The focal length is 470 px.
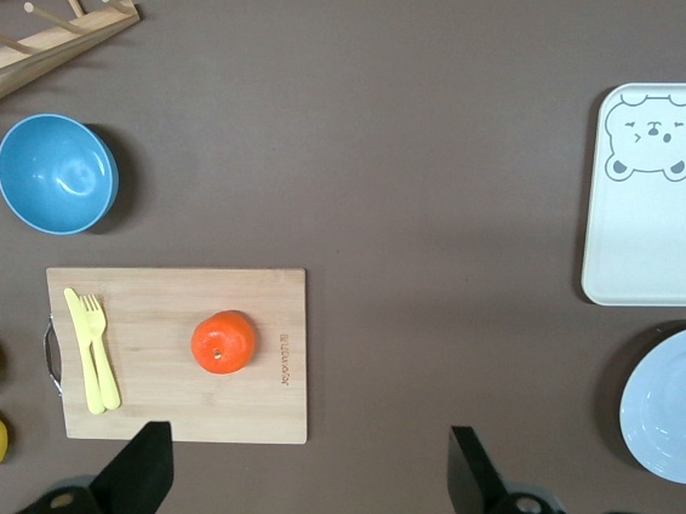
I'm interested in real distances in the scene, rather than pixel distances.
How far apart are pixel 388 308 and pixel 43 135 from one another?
456 mm

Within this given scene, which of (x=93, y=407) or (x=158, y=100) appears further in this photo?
(x=93, y=407)

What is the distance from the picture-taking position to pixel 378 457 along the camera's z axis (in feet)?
2.073

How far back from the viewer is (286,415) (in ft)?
2.008

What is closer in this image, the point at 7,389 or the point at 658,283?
the point at 658,283

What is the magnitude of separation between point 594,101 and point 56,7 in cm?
63.9

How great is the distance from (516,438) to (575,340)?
6.06 inches

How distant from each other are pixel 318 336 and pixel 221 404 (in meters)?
0.158

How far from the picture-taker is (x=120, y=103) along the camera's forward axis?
56.6 centimetres

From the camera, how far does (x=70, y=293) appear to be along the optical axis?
1.920ft

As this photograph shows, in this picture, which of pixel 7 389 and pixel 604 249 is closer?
pixel 604 249

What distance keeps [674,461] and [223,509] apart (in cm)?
61.3

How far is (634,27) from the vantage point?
1.790 ft

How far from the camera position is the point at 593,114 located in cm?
56.1

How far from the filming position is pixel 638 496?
638mm

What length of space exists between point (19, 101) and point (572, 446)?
2.738 ft

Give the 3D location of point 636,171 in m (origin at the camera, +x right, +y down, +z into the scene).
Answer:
(0.353, -0.103, 0.566)

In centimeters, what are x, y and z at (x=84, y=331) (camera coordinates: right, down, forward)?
(-32.9, 9.5, 58.9)

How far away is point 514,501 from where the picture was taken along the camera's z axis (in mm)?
106

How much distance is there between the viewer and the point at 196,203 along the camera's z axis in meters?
0.584

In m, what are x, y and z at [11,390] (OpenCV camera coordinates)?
(-0.452, 0.182, 0.625)
